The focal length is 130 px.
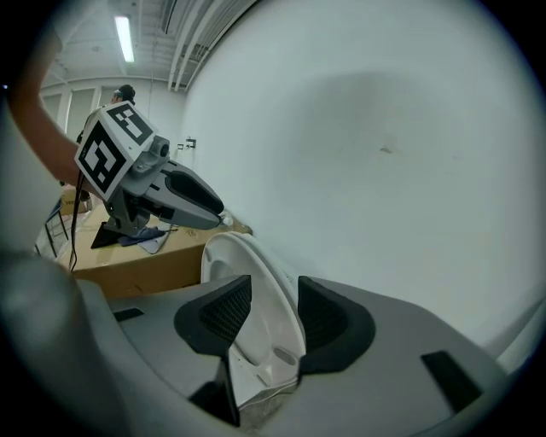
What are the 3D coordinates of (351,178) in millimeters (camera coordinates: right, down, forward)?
(186, -88, 275)

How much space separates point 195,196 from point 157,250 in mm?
328

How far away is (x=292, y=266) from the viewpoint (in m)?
0.44

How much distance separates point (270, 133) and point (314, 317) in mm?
530

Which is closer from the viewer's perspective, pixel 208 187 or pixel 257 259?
pixel 257 259

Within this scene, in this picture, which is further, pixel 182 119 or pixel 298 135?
pixel 182 119

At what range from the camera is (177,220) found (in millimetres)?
137

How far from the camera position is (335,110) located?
0.27 m

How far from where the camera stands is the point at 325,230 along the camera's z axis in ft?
1.11

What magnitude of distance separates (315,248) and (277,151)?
347mm

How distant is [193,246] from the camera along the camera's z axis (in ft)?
1.35

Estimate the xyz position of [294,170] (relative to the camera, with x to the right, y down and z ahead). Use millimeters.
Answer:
(65, -141, 388)

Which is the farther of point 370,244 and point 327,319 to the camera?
point 370,244

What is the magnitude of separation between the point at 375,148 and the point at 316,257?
0.33 meters

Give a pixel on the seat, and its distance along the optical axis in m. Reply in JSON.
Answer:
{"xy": [228, 255], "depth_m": 0.217}

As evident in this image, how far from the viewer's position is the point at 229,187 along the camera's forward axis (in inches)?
27.76

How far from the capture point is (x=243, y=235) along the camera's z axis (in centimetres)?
19.6

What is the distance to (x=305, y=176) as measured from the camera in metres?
0.36
